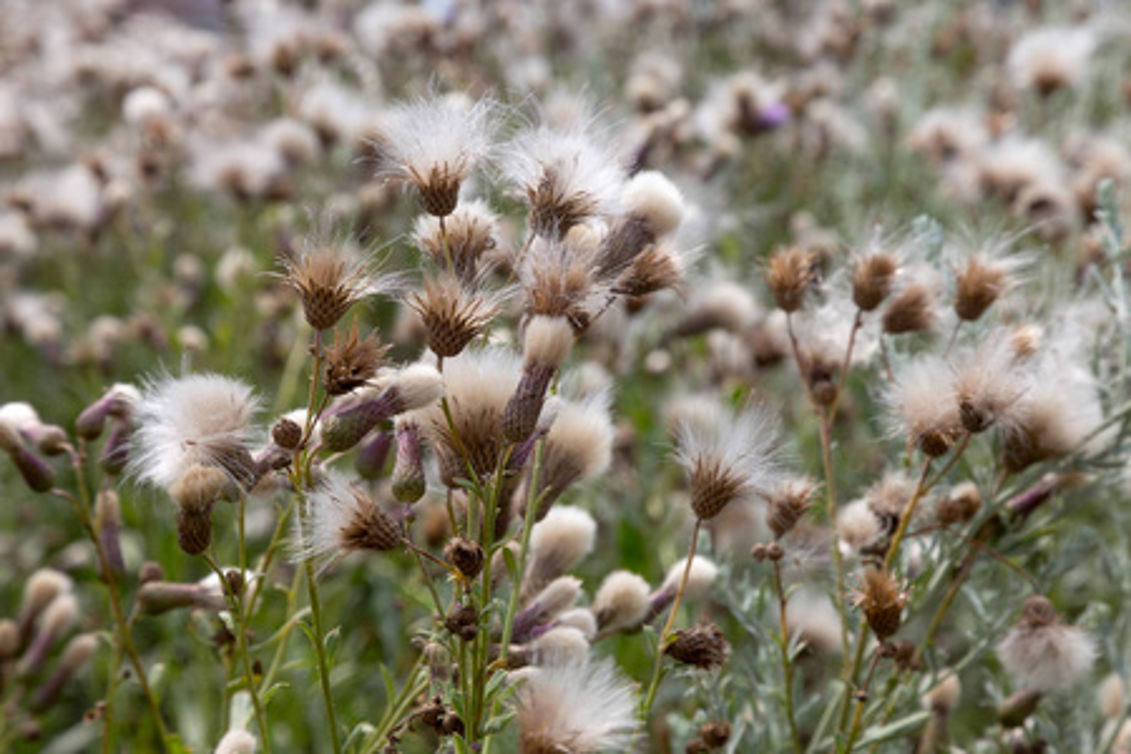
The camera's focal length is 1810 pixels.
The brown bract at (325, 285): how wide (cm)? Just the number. 1.7
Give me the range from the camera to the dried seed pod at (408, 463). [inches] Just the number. 14.2
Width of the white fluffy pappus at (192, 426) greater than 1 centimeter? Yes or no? yes
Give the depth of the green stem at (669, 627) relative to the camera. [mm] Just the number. 375
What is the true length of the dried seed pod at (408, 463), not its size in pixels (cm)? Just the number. 1.6
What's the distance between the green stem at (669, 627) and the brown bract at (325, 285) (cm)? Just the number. 10.0
